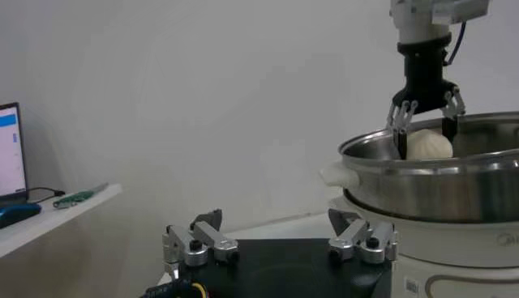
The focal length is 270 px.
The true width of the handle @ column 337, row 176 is 2in.
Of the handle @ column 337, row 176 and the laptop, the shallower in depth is the handle.
